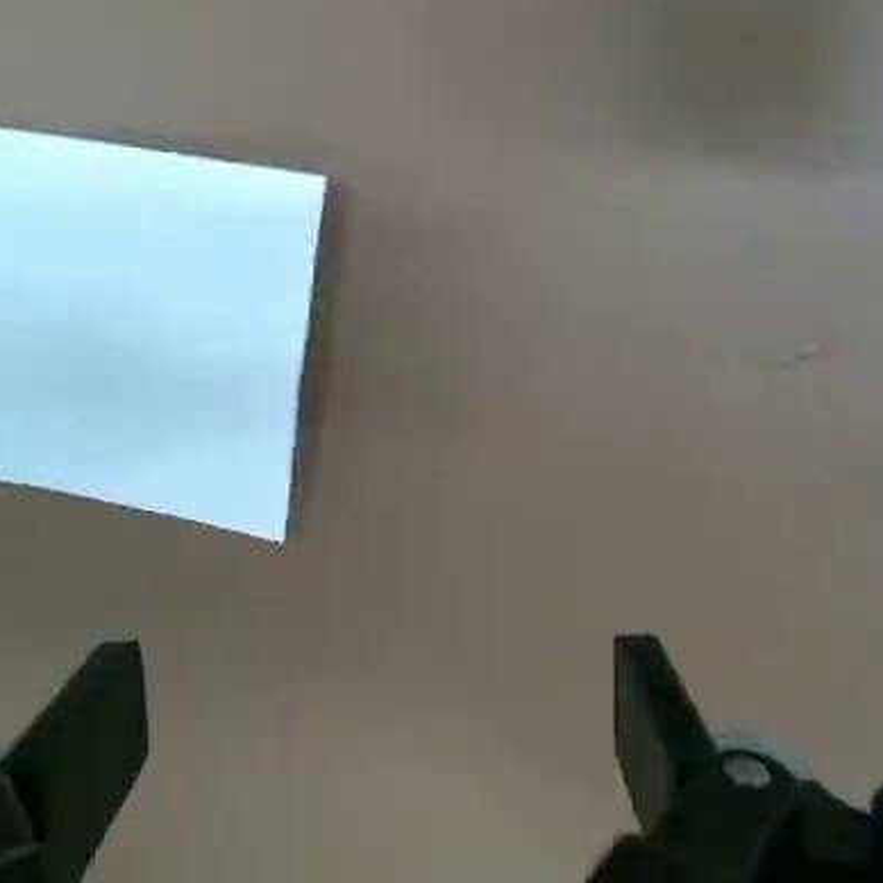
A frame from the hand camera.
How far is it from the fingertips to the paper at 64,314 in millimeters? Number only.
404

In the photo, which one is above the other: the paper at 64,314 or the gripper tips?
the paper at 64,314

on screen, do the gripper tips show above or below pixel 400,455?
below

